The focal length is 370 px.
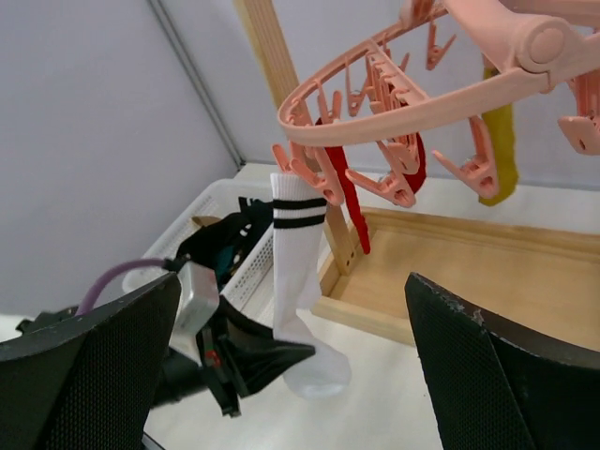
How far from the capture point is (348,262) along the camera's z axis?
26.94 inches

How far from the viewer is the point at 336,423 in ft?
1.697

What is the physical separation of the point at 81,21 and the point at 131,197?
1.304 ft

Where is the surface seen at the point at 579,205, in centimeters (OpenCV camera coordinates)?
(49.4, -3.9, 64.1)

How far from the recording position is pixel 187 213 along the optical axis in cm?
84.9

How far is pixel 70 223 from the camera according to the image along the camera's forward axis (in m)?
0.825

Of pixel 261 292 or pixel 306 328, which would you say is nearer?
pixel 306 328

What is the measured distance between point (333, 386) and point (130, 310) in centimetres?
36.2

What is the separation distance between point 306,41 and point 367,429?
72.6cm

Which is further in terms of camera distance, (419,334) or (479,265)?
(479,265)

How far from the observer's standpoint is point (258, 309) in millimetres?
711

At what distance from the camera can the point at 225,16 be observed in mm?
829

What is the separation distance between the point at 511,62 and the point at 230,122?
0.992 m

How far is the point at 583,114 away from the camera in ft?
0.758

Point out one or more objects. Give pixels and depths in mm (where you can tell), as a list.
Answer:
- round pink hanger [375, 112]
- red sock [353, 206]
- white basket [217, 199]: 902 mm
- mustard yellow sock [502, 150]

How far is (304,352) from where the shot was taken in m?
0.372

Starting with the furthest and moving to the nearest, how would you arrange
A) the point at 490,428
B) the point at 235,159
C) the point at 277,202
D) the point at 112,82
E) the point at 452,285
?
the point at 235,159, the point at 112,82, the point at 452,285, the point at 277,202, the point at 490,428

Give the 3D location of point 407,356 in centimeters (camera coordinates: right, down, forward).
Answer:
(16.2, 19.4, 55.2)
